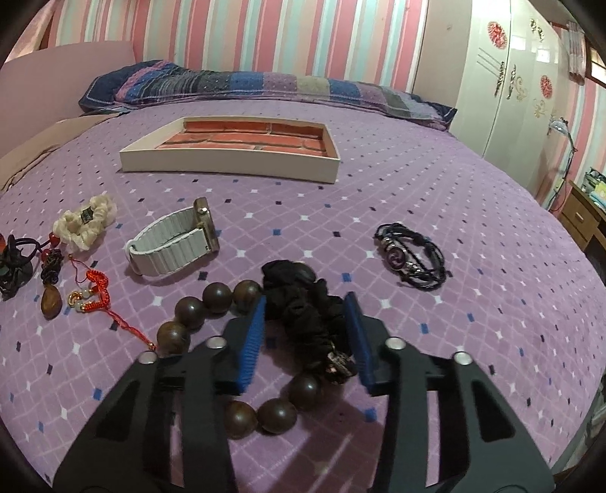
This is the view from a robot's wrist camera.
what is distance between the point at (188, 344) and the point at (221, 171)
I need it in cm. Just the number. 23.2
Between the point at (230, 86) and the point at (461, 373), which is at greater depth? point at (230, 86)
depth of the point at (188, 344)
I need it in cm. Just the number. 10.7
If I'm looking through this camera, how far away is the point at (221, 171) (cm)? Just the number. 28.3
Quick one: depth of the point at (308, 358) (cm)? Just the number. 10.7
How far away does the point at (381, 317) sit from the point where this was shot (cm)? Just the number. 14.6
